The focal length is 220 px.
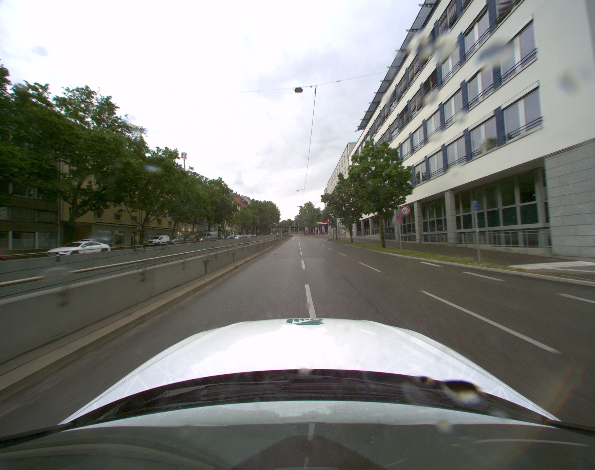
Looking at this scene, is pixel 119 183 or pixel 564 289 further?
pixel 119 183

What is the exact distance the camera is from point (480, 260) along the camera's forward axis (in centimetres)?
1000

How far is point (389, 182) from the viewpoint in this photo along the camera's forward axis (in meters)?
17.2

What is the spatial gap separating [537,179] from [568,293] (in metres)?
12.0

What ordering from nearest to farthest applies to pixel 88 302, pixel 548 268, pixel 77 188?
pixel 88 302
pixel 548 268
pixel 77 188

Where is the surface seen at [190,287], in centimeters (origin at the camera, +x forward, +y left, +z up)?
(605, 302, -145)

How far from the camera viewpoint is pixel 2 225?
1028 inches

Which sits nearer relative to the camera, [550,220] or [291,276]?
[291,276]

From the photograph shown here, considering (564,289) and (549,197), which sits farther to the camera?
(549,197)

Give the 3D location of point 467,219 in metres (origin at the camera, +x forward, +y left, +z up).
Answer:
(19.08, -14.21, 1.24)

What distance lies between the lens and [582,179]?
9.74 metres

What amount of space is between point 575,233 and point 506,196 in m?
10.0

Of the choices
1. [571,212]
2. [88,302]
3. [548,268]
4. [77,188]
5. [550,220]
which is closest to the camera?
[88,302]

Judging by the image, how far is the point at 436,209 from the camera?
76.2ft

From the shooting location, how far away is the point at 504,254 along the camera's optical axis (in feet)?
41.0

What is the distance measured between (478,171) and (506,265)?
27.5 ft

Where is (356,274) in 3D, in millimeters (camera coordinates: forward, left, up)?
(8308, -2050, -1502)

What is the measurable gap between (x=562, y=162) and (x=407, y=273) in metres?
9.73

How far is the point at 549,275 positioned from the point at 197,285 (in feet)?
35.7

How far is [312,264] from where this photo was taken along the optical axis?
11014mm

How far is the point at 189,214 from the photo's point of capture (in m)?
47.4

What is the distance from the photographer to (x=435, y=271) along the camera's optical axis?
8.49 m

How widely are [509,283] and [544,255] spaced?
8240 mm
